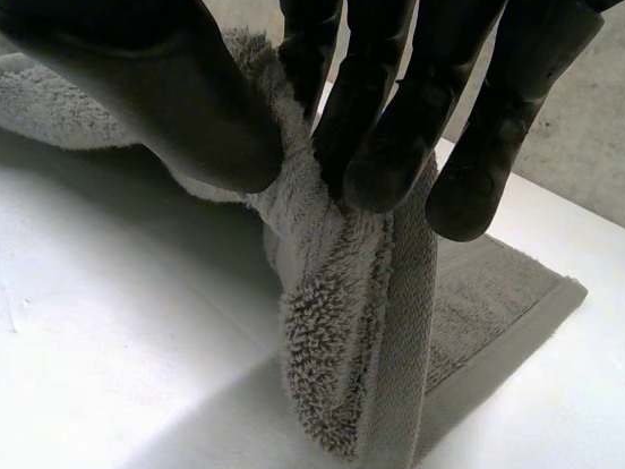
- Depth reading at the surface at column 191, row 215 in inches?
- Estimated at 11.4 in.
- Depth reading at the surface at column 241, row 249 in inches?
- Estimated at 10.8 in.
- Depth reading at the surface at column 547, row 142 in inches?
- Estimated at 23.7 in.
